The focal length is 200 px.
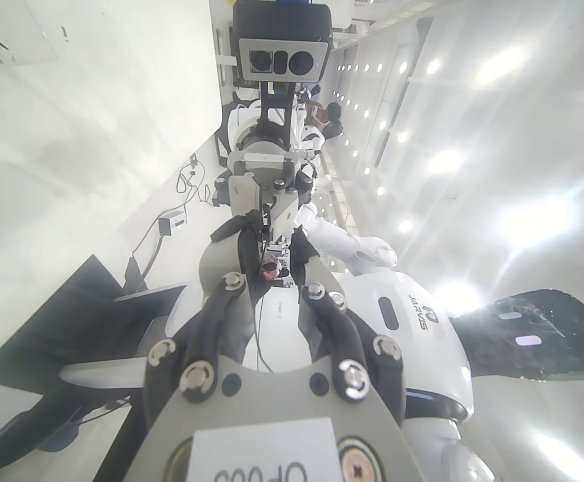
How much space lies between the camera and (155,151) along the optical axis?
38.2 cm

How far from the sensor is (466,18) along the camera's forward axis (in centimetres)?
377.1

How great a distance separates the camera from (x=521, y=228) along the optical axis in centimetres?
295.7

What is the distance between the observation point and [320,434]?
1.91 inches

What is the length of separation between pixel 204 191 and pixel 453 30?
19.015ft

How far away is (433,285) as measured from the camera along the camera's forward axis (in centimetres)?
415.6

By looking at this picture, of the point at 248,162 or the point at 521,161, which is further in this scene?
the point at 521,161

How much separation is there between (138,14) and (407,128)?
6.038m

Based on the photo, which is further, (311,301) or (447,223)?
(447,223)

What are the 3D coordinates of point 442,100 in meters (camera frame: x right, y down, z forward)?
(3.277, -2.812, 4.120)

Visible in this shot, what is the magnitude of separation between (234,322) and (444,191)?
204.33 inches

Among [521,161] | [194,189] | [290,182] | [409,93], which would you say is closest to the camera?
[290,182]

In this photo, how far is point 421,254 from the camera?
441.9cm

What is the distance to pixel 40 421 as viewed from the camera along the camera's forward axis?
21.21 inches

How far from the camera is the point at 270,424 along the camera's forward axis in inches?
1.97

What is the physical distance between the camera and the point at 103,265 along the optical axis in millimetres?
630

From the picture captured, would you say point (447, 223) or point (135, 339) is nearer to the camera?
point (135, 339)

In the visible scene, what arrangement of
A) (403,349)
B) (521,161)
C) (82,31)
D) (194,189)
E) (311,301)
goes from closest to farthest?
(311,301) < (82,31) < (403,349) < (194,189) < (521,161)

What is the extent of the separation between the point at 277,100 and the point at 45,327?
0.718 metres

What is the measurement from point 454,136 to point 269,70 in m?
5.316

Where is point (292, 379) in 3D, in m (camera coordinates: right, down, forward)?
(0.003, 0.041, 0.059)

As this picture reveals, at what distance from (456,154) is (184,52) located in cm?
502.3

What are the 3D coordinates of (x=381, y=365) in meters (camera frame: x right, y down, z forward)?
(0.033, 0.041, 0.066)
